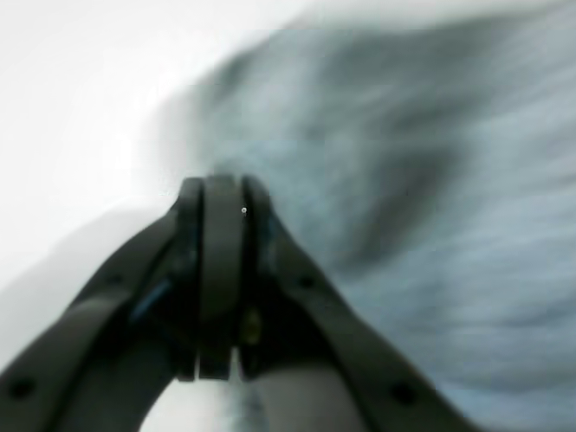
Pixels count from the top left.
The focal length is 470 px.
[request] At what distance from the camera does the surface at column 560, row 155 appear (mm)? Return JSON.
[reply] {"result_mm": 223}
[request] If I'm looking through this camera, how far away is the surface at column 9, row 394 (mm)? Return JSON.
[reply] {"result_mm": 55}
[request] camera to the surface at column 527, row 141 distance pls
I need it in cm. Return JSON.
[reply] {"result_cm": 21.6}
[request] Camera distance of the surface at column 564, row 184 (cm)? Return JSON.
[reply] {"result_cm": 22.2}
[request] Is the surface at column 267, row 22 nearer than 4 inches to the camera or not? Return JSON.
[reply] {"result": false}
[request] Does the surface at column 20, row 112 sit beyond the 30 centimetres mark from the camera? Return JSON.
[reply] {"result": false}
